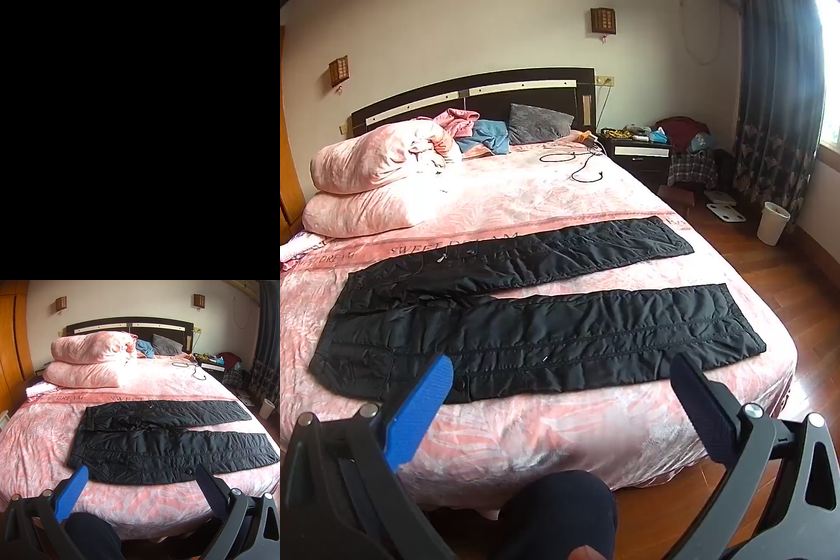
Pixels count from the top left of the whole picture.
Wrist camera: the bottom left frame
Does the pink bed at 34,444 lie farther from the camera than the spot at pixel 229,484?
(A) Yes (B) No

(A)

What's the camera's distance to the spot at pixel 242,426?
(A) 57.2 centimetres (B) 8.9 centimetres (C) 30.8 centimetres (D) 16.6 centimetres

(A)

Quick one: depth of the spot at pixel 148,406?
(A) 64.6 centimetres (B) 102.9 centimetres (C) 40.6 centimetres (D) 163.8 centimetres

(A)

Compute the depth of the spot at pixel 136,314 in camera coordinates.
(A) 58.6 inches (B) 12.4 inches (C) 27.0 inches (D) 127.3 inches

(A)

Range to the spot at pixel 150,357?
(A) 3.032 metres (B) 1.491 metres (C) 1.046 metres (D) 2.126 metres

(B)

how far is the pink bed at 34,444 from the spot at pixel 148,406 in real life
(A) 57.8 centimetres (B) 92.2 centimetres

(A)

